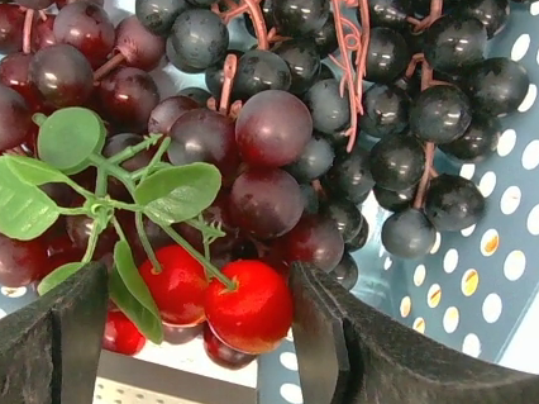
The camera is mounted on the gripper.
Prompt: Depth to the reddish round fruit at column 248, row 317, please.
Response: Approx. 12.8 cm.

Prompt: Tell me if the green leaf at column 177, row 193 is wider than 3 cm.
Response: No.

Prompt: What would the green leaf at column 177, row 193 measure tip to tip?
Response: Approx. 2.1 cm.

Prompt: Estimate how far from the lens the green leaf at column 177, row 193 is.
Response: Approx. 12.7 cm.

